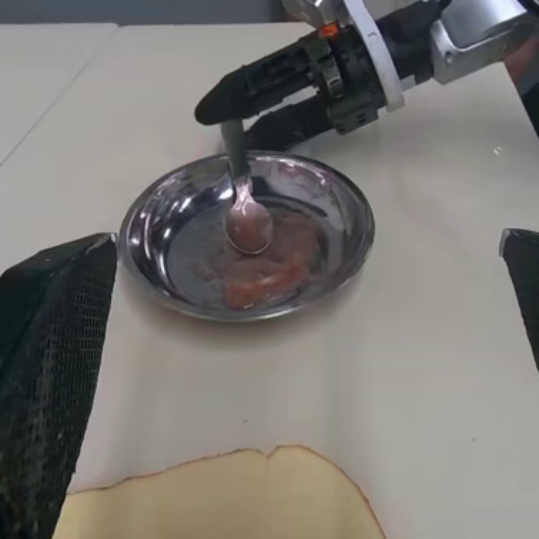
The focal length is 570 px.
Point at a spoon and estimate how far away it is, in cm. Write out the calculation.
Location: (247, 224)
Edges: (223, 122), (256, 254)
Apparent size = √((256 − 223)² + (254 − 122)²) = 136 px
Actual size ≈ 7.8 cm
Distance from the camera = focal length × actual size / apparent size = 570 × 7.8 / 136 = 32.7 cm
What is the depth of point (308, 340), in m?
0.272
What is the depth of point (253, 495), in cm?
21.3
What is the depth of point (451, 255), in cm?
30.9
